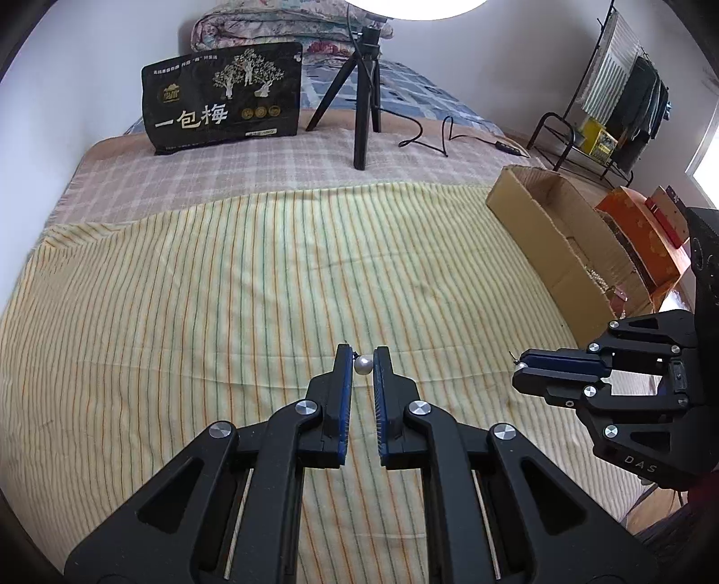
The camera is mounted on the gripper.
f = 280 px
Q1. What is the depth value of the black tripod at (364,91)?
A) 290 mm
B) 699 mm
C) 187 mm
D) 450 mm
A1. A

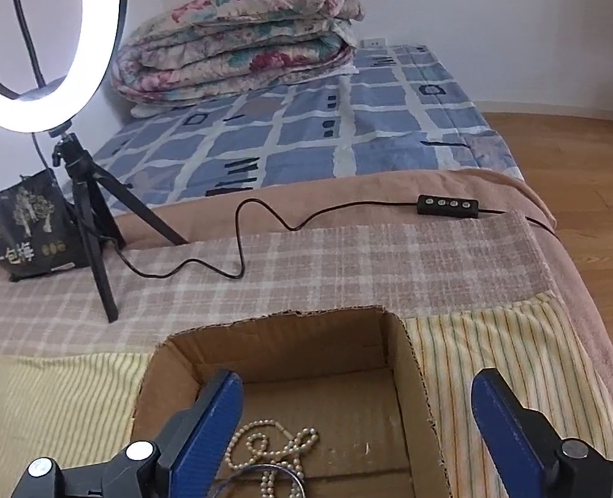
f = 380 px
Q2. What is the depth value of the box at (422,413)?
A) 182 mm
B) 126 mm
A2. A

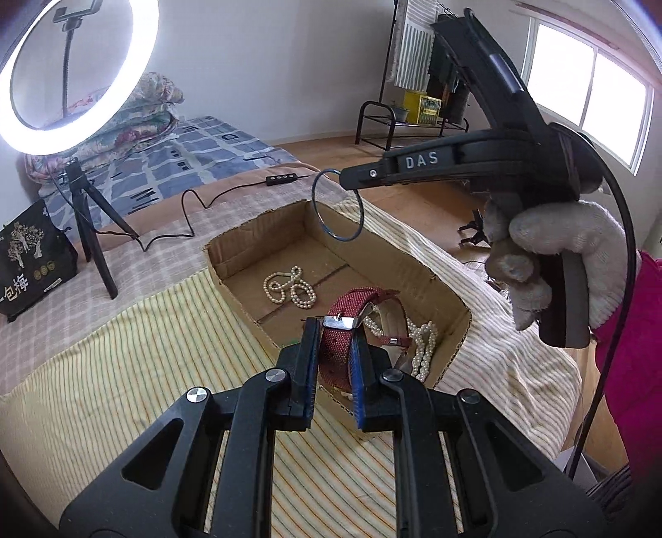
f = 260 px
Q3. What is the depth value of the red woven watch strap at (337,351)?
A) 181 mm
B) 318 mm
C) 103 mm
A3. C

